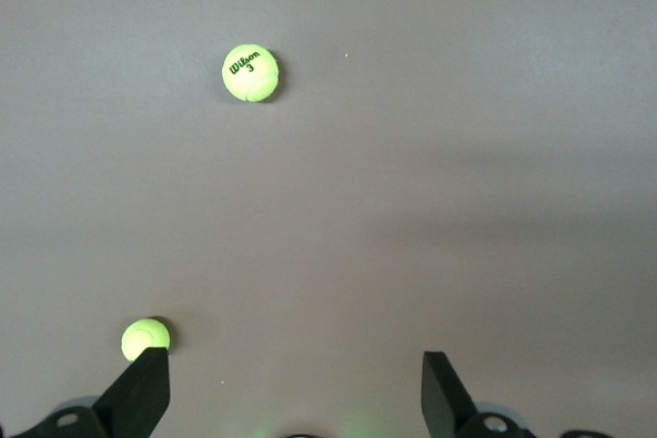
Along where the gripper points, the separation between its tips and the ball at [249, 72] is 36cm.
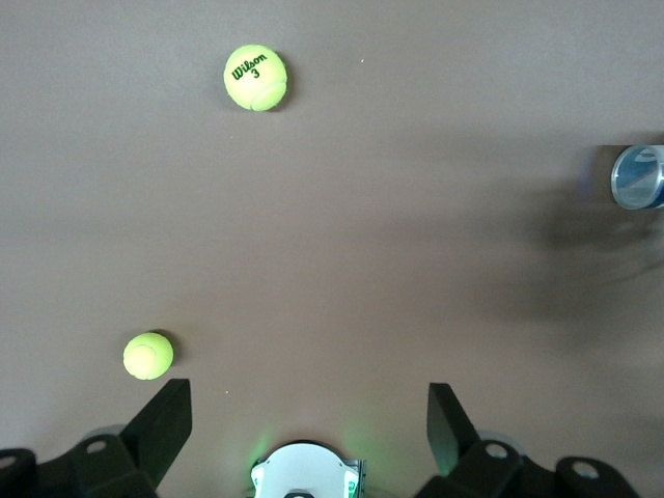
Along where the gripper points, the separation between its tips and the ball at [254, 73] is 28cm.
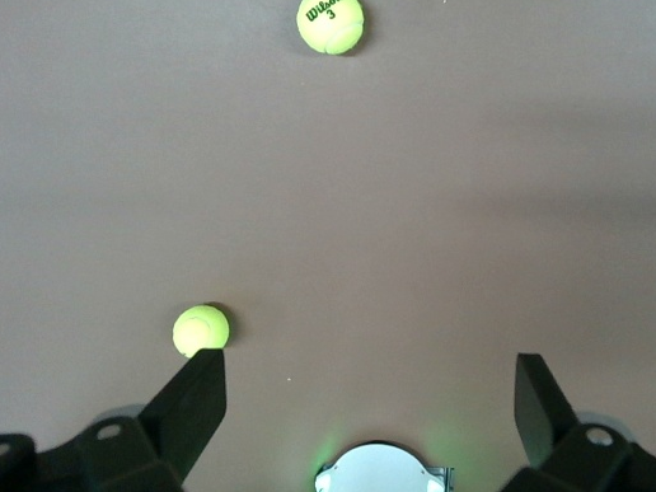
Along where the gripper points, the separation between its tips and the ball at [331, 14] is 34cm.
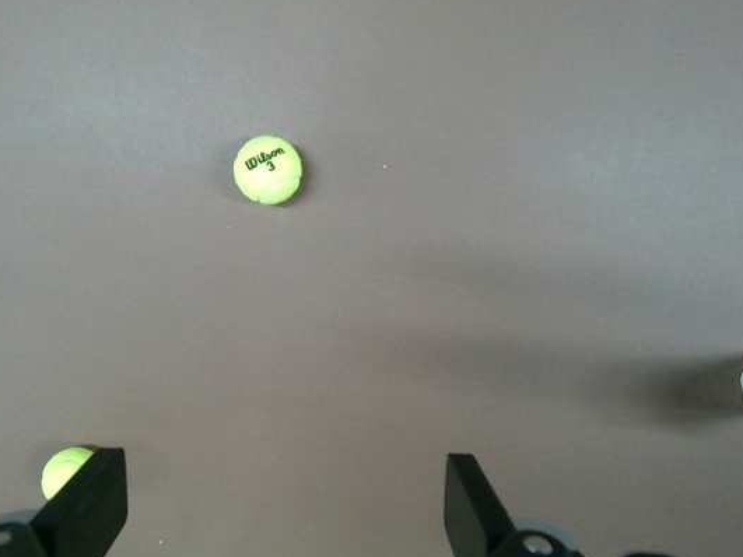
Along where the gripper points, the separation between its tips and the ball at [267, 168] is 38cm.
